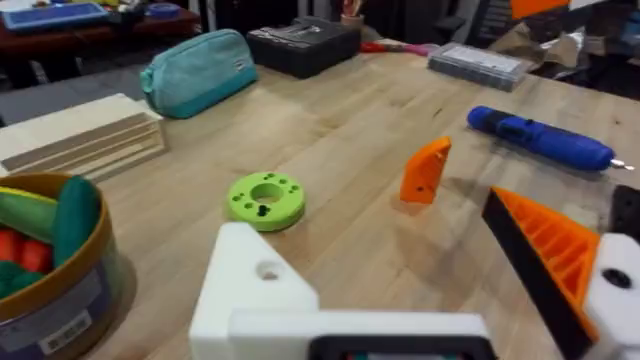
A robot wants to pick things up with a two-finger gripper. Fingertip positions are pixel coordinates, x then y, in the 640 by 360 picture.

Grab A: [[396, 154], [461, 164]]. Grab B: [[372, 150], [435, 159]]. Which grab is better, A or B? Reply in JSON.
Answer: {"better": "A", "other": "finger_hits_object"}

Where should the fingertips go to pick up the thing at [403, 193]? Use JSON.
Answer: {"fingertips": [[400, 164], [458, 158]]}

